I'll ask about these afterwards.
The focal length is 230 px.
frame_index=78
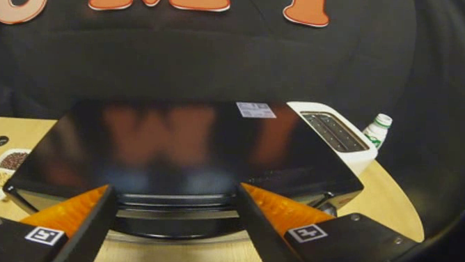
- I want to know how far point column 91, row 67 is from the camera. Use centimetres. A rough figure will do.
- About 50cm from the camera.
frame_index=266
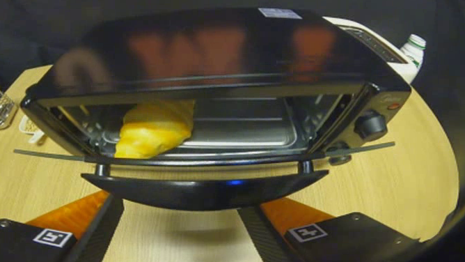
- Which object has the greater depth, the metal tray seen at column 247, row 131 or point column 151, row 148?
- The metal tray seen at column 247, row 131 is farther.
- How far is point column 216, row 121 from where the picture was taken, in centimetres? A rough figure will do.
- The camera is 32cm from point column 216, row 121.
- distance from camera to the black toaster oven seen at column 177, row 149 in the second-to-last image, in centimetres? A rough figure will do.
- 21cm, roughly.
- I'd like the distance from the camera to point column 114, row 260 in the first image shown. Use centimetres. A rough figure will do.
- 25cm, roughly.
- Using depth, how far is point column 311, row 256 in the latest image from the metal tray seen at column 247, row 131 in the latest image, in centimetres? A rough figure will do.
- ~24cm
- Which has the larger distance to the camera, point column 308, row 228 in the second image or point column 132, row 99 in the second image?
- Point column 132, row 99 in the second image sits farther back.
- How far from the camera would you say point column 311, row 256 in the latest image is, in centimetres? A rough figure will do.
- The depth is 7cm.
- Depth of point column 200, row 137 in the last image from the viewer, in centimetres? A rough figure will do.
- That's 29cm.
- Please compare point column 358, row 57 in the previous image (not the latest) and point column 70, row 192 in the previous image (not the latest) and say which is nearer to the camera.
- It's point column 70, row 192 in the previous image (not the latest).
